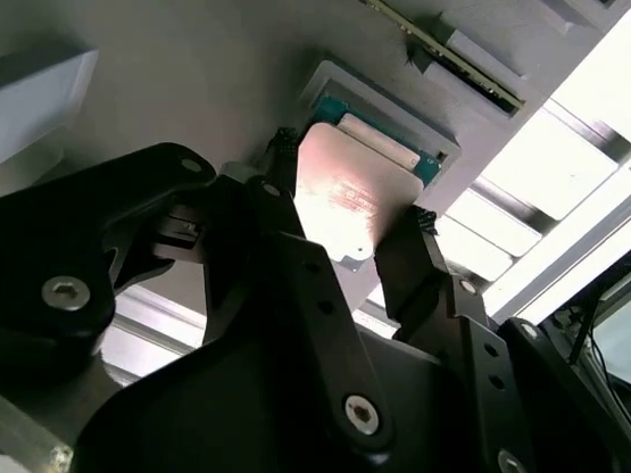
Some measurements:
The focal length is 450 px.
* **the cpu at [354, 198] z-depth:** 15 centimetres
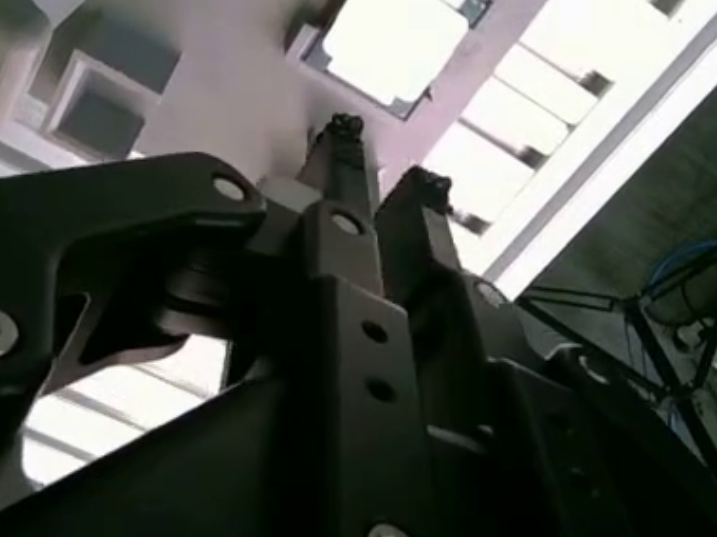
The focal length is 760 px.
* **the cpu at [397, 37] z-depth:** 27 centimetres
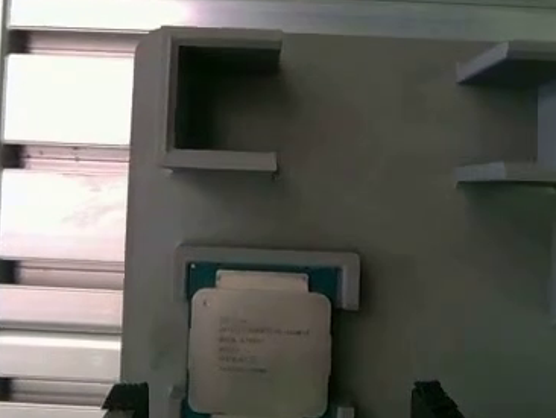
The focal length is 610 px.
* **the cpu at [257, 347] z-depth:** 19 centimetres
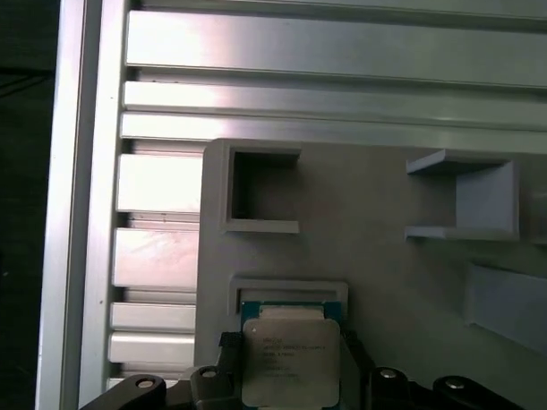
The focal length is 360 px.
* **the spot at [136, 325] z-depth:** 19 centimetres
